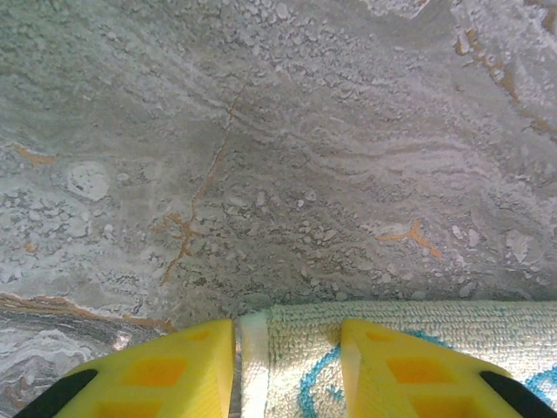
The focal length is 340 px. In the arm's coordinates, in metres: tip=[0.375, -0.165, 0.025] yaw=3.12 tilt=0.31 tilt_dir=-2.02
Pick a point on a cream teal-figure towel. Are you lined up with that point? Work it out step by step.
Cream teal-figure towel: at (291, 365)
Where the gripper would land: (287, 337)
Gap right in the picture ≈ 0.001 m
Gap up in the picture ≈ -0.008 m
Picture right, in the arm's axes = (cos(yaw), sin(yaw)) = (cos(3.12), sin(3.12)) = (-1.000, 0.022)
Picture up, in the arm's axes = (-sin(yaw), cos(yaw)) = (-0.022, -1.000)
Move = gap right × picture right + gap up × picture up = 0.001 × (-1.000, 0.022) + (-0.008) × (-0.022, -1.000) = (-0.001, 0.008) m
Goal = tip + move = (0.375, -0.165) + (-0.001, 0.008) = (0.374, -0.157) m
Distance to move = √((-0.001)² + 0.008²) = 0.008 m
Lined up (within 0.02 m)? 0.008 < 0.02, so yes
